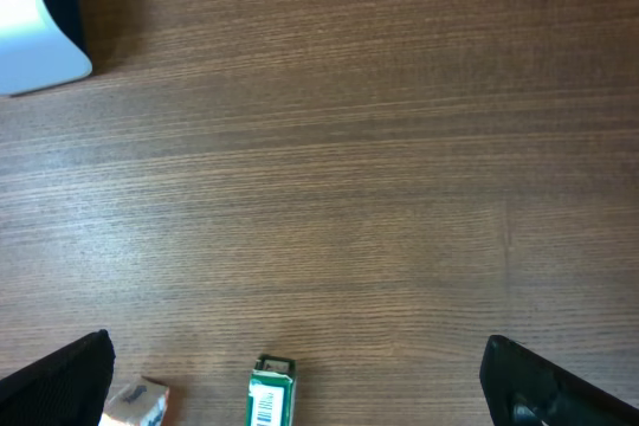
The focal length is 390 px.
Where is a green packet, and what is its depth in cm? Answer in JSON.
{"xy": [272, 376], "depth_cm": 22.9}
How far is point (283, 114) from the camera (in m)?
0.26
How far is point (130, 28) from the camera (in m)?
0.28
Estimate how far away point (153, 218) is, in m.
0.27
